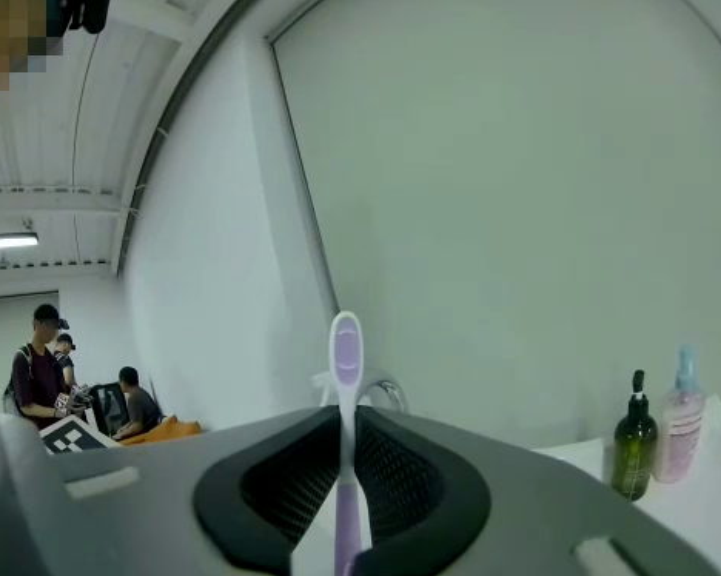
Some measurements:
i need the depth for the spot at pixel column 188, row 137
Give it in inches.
~37.0 inches

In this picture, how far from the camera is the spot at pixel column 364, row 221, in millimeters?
~618 millimeters

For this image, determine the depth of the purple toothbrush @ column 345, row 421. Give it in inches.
~3.8 inches

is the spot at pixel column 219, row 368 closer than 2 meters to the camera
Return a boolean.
true

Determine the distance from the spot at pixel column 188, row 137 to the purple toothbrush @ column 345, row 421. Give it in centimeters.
~149.9 centimeters

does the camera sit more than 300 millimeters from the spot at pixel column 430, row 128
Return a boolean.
true

